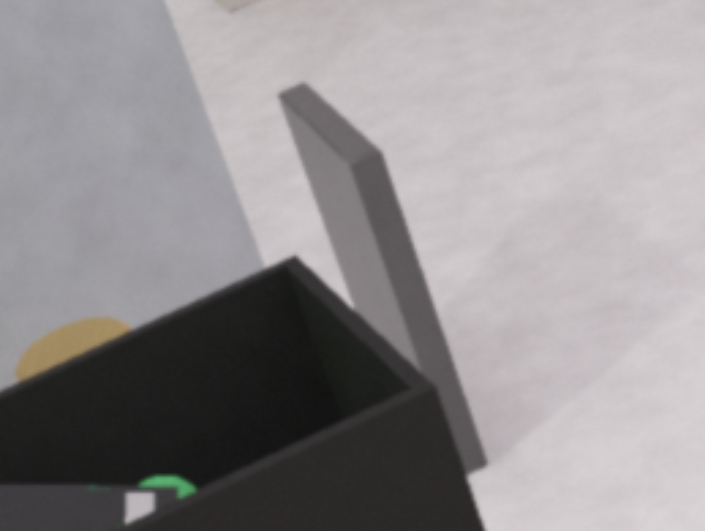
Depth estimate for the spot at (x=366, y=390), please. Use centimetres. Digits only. 111.3
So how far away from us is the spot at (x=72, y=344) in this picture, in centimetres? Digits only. 132.1
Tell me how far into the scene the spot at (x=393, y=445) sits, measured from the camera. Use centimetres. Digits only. 100.5
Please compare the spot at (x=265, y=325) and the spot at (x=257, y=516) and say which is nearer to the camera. spot at (x=257, y=516)
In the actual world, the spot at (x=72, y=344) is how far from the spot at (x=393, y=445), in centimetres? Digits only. 36.8
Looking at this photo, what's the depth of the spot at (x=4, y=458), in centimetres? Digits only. 115.0
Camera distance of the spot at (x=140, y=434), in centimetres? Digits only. 117.2
